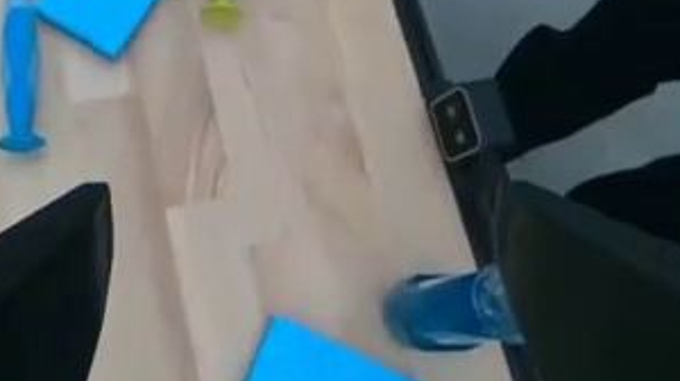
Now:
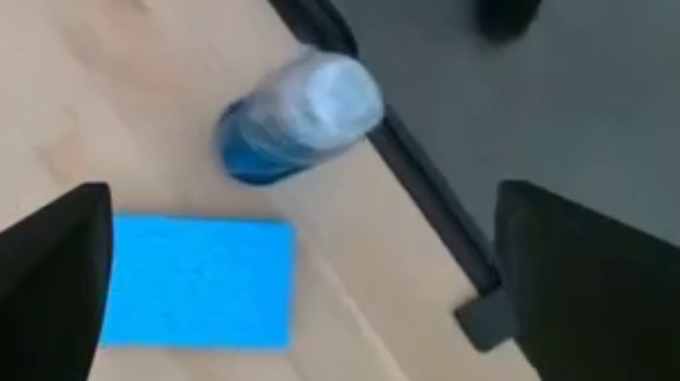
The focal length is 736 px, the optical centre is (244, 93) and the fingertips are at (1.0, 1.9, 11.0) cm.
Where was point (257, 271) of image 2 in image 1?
out of view
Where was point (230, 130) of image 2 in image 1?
[401, 296]
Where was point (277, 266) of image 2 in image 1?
out of view
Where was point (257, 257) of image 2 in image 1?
out of view
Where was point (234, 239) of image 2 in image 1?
out of view
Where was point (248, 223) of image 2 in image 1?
[392, 373]
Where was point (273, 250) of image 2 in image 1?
out of view
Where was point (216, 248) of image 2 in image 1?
out of view
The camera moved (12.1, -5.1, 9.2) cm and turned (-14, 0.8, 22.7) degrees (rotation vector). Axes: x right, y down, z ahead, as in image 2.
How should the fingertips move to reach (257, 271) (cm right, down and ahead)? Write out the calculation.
In image 1: out of view, so can't triangulate
Depth by eye: about 37.0 cm
Right of the camera = (x - centre x) * depth / focal length = (257 - 244) * 37.0 / 736 = 0.7 cm
Down from the camera = (y - centre y) * depth / focal length = (271 - 93) * 37.0 / 736 = 8.9 cm
Offset = (right, down, depth) - fingertips = (0.7, 8.9, 37.0) - (1.0, 1.9, 11.0) = (-0.3, 7.0, 26.0) cm
Between the fingers? no
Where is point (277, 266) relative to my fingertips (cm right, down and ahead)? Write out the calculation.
In image 1: out of view, so can't triangulate
Depth by eye: about 37.1 cm
Right of the camera = (x - centre x) * depth / focal length = (277 - 244) * 37.1 / 736 = 1.7 cm
Down from the camera = (y - centre y) * depth / focal length = (266 - 93) * 37.1 / 736 = 8.7 cm
Offset = (right, down, depth) - fingertips = (1.7, 8.7, 37.1) - (1.0, 1.9, 11.0) = (0.7, 6.8, 26.1) cm
Between the fingers? no
